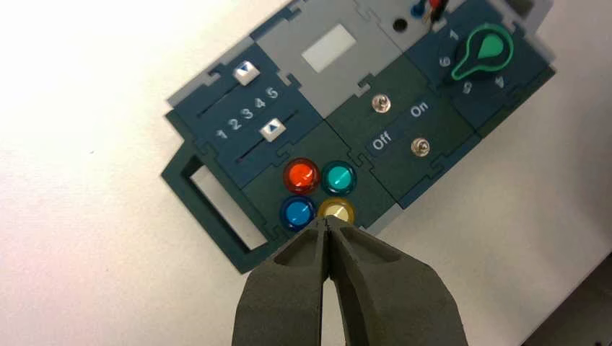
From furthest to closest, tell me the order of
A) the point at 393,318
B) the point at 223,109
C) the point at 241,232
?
1. the point at 241,232
2. the point at 223,109
3. the point at 393,318

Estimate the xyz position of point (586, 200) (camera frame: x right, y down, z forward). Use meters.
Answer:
(0.335, 0.031, 0.369)

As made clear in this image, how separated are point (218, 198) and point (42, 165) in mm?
197

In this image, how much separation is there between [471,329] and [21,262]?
1.646 feet

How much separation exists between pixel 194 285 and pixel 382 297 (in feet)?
1.014

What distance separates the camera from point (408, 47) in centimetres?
29.6

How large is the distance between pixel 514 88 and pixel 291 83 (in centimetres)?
21.1

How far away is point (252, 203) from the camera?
0.281 m

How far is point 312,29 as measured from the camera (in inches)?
11.74

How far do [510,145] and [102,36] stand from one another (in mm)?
492

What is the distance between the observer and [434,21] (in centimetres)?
29.9

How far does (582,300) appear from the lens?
14.34 inches

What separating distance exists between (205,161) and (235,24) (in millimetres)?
175

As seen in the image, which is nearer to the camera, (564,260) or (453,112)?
(453,112)

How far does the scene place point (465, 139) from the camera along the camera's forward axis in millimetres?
288

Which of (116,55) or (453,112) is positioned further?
(116,55)

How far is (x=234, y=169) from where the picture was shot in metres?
0.284

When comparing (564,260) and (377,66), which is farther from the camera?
(564,260)

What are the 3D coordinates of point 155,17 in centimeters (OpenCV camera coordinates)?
(-17.1, -18.0, 35.4)

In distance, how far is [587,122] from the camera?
0.375 m

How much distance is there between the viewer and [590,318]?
1.194 feet

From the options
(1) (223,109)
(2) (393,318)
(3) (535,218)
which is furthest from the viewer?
(3) (535,218)

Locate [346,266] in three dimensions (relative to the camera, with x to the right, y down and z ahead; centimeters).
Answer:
(1.3, 2.9, 9.9)
